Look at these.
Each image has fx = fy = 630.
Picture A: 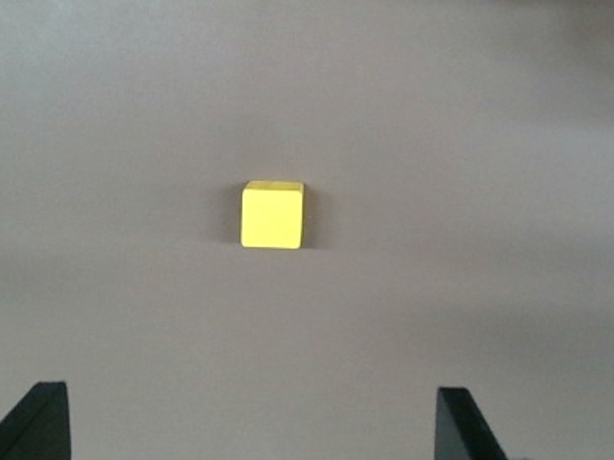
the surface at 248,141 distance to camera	0.559 m
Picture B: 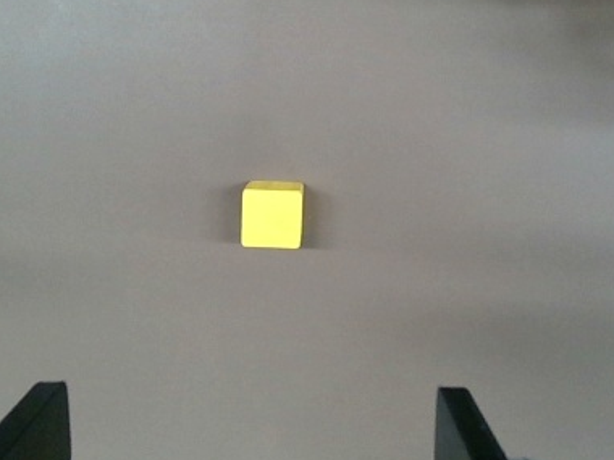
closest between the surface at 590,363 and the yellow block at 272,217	The yellow block at 272,217
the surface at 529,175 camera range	0.559 m
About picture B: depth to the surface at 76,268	0.591 m
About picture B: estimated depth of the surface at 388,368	0.605 m
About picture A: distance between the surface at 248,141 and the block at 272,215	0.083 m
